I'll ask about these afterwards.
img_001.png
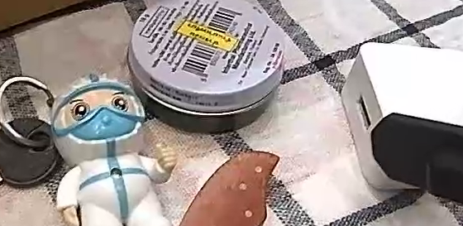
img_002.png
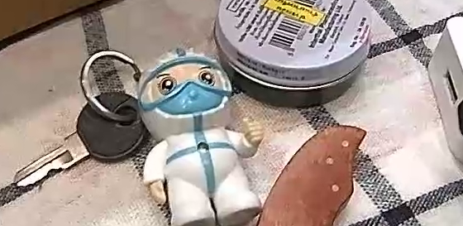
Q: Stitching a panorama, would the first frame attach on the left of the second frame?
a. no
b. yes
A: a. no
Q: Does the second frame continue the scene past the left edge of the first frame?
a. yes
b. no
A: a. yes
